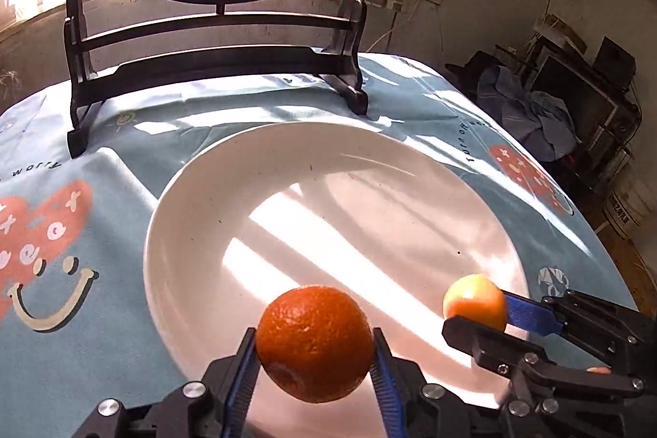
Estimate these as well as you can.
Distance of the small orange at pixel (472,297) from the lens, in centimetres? Somewhere near 13.2 cm.
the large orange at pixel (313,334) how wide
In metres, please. Somewhere near 0.041 m.
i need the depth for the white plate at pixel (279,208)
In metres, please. 0.210 m, roughly.
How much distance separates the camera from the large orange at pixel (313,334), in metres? About 0.095 m from the camera.
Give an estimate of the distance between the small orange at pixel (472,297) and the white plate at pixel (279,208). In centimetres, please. Approximately 14.1 cm.
